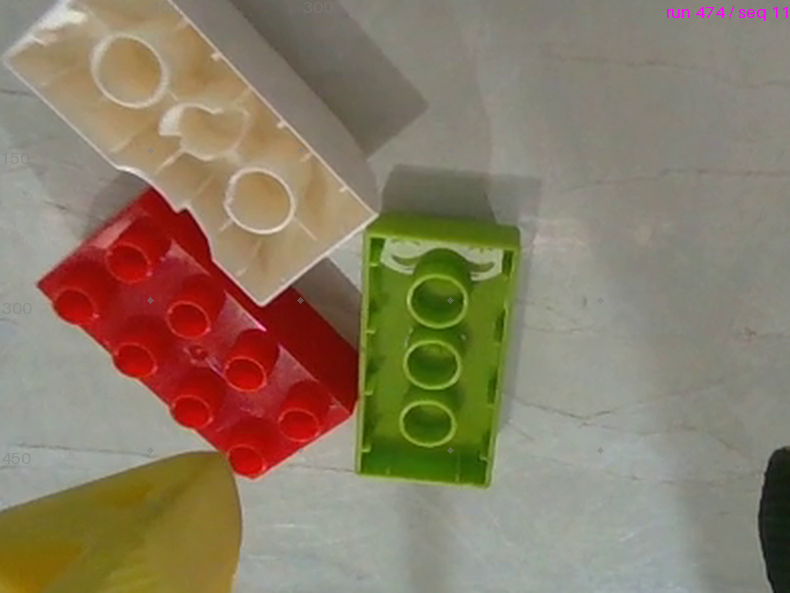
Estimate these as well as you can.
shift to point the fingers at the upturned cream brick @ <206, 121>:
left: 5 centimetres, up: 2 centimetres
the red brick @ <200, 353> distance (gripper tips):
10 centimetres
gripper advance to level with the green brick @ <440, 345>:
7 centimetres
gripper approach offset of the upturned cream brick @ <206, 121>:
7 centimetres
